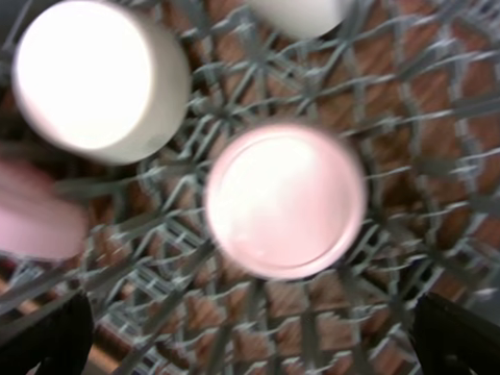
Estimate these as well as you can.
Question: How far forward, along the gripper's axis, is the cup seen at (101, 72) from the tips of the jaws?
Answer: 15.3 cm

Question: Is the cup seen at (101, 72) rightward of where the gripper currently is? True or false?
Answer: false

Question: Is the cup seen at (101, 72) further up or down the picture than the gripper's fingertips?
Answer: up

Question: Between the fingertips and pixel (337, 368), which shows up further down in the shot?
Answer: pixel (337, 368)

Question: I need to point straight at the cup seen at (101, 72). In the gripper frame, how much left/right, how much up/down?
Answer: left by 9.7 cm, up by 4.8 cm

